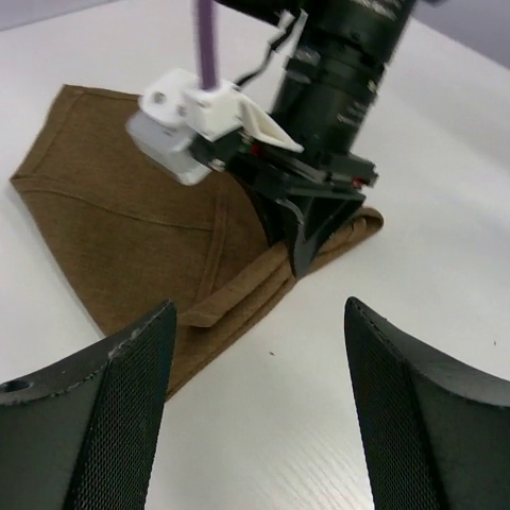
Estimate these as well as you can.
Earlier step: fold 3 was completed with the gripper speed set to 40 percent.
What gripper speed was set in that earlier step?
The gripper speed was set to 40 percent.
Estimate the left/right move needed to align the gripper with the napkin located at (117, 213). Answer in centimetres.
left: 11.9 cm
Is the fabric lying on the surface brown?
Yes, it's brown.
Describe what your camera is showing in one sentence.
A black robot arm with a white attachment is gripping the folded edge of a brown cloth on a white surface.
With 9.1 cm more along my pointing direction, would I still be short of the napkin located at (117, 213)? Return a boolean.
true
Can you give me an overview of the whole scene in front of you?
A brown piece of fabric with visible seams lies on a white surface, with one edge folded over. Another black robotic gripper, fitted with a white part and a purple strip, reaches down from the top to the folded edge. Your own two dark, ridged fingers are in the lower corners, with nothing between them but the white surface and a bit of the cloth nearby.
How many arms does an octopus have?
An octopus has eight arms.
